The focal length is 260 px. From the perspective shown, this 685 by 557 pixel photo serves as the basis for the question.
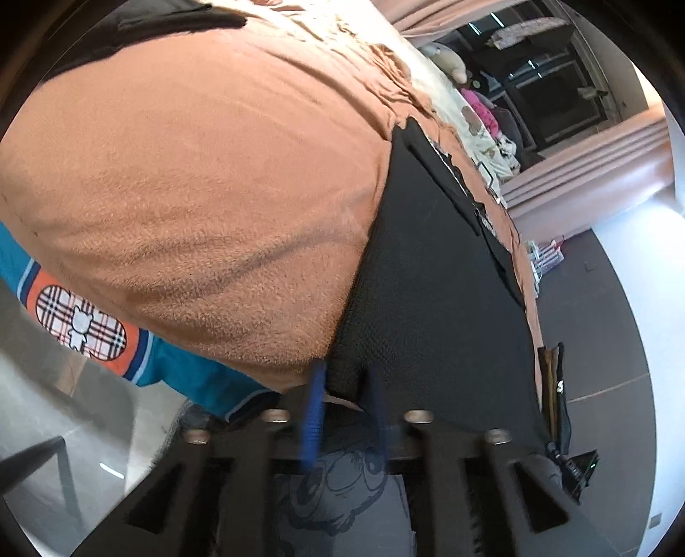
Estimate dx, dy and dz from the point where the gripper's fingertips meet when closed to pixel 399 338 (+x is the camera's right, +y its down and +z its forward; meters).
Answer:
(0.035, -0.009, 0.032)

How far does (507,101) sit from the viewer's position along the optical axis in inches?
62.37

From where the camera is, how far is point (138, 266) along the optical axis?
78 mm

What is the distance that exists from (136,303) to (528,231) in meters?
2.228

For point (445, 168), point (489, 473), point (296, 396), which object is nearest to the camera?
point (489, 473)

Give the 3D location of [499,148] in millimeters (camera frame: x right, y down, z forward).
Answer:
(1087, -1040, 1398)

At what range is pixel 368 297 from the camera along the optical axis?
0.154 meters

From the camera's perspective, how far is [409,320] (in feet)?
0.580

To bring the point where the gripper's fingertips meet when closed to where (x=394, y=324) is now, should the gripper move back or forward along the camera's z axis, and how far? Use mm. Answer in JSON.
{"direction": "forward", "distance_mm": 33}

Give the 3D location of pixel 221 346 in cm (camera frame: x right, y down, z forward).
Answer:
(-5.3, 2.1, 10.4)

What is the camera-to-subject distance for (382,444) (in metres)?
0.069

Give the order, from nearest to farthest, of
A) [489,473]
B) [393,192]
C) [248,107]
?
[489,473] → [248,107] → [393,192]

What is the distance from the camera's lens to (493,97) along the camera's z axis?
63.29 inches

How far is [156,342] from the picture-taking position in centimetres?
21.3

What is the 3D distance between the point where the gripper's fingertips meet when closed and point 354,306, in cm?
3.3

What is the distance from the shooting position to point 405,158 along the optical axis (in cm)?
30.8

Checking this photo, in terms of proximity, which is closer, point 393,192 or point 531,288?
point 393,192

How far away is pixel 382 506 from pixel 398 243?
0.686 feet

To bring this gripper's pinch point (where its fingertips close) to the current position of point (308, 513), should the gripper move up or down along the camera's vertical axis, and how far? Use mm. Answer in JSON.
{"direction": "down", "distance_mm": 115}

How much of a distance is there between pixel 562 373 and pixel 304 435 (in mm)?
866

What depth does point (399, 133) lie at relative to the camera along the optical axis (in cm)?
33.9

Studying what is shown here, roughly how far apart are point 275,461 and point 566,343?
2028 millimetres

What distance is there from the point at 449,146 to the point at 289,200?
680 millimetres

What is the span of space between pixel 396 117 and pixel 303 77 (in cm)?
26.6

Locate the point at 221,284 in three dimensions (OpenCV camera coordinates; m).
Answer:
(-0.050, -0.005, 0.099)

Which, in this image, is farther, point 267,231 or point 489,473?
point 267,231

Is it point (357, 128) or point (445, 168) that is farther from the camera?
point (445, 168)
